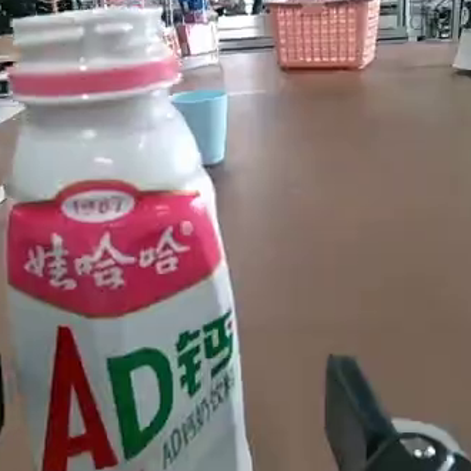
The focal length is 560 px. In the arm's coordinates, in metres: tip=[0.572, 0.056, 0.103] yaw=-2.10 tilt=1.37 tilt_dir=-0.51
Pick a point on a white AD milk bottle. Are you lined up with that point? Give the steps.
White AD milk bottle: pixel (127, 289)
Where the gripper would land, going straight down: below the image
Offset right in the image: about -0.002 m
Offset up in the image: about -0.032 m, ignoring height (the point only appears above the landing spot because of the viewpoint)
Image right, in the arm's axes = (cos(yaw), sin(yaw)) = (cos(-2.10), sin(-2.10)) = (-0.505, -0.863)
Image up, in the arm's axes = (-sin(yaw), cos(yaw)) = (0.863, -0.505)
Move = offset right * image right + offset up * image up = -0.002 * (-0.505, -0.863) + (-0.032) * (0.863, -0.505) = (-0.027, 0.018) m
Goal = tip + move = (0.572, 0.056) + (-0.027, 0.018) = (0.545, 0.074) m
Length of the move = sqrt((-0.027)^2 + 0.018^2) = 0.032 m
Lined up (within 0.02 m)? 0.032 >= 0.02, so no
